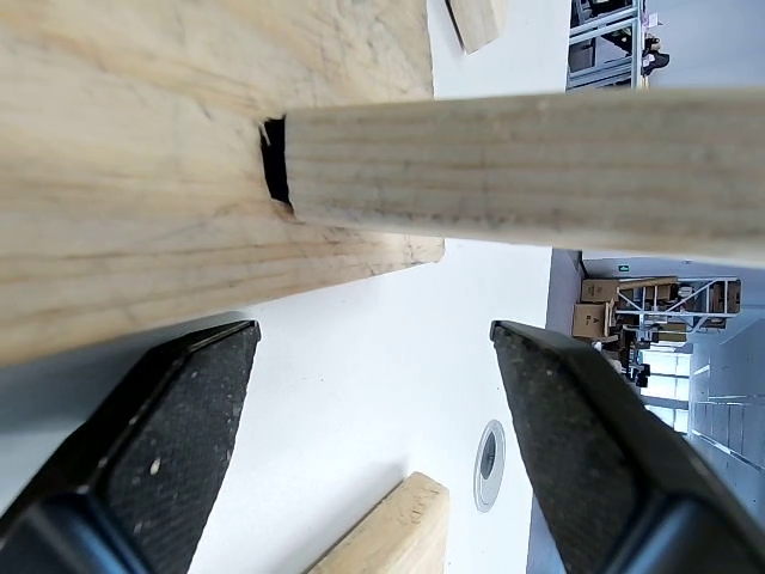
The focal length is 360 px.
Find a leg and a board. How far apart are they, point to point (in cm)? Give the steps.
Leg: pixel (526, 173), depth ≈ 5.3 cm
Board: pixel (157, 145), depth ≈ 5.3 cm
Gap across the image ≈ 5.4 cm
Depth gap = 5.3 − 5.3 = 0.0 cm
Straight-line distance = √(gap across the image² + depth gap²) = √(5.4² + 0.0²) = 5.4 cm
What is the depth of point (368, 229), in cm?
6.9
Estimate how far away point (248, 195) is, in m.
0.066
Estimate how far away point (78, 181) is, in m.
0.046
